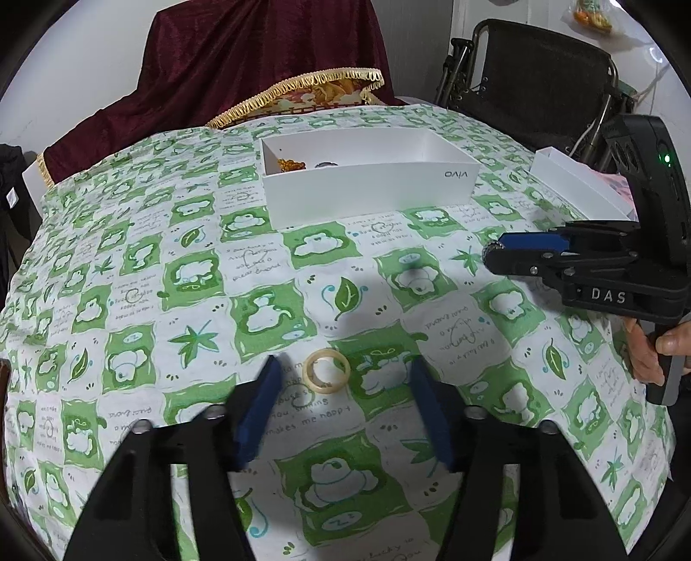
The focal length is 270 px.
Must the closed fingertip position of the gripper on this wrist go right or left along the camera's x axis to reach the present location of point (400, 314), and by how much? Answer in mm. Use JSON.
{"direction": "right", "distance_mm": 30}

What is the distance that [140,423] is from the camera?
0.199 ft

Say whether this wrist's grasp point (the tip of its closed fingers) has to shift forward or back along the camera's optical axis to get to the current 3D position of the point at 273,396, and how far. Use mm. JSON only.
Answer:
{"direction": "back", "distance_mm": 31}

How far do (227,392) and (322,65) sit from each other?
0.53 metres

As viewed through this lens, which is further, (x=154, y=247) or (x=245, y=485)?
(x=154, y=247)

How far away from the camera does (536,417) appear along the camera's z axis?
0.332ft

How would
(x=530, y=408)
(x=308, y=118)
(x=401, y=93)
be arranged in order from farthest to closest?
(x=401, y=93), (x=308, y=118), (x=530, y=408)

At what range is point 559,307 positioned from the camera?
149mm

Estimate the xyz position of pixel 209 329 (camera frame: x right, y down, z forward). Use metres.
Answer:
(-0.076, 0.020, 0.134)

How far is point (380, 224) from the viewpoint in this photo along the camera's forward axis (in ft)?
0.64

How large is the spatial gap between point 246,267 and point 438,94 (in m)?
0.93

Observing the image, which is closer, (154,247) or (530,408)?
(530,408)

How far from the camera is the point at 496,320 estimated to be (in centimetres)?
14.4

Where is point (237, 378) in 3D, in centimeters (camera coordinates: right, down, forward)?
(-5.3, 4.2, 11.8)

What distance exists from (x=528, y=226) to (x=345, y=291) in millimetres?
203

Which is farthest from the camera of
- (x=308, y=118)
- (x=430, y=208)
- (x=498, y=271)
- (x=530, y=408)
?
(x=308, y=118)

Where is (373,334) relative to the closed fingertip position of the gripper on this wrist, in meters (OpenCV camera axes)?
(0.014, -0.013, 0.007)

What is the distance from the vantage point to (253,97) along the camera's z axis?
1.188 feet

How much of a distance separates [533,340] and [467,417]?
0.324 ft

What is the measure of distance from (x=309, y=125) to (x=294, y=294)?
339mm

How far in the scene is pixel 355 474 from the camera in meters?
0.09

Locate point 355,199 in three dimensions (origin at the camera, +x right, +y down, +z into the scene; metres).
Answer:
(0.007, -0.071, 0.192)

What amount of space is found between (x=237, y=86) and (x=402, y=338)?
1.645 ft

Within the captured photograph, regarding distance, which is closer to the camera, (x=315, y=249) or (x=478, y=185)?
(x=315, y=249)

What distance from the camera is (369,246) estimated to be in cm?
18.0

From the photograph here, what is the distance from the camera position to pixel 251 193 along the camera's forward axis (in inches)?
8.95

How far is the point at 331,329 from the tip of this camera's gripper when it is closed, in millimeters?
19
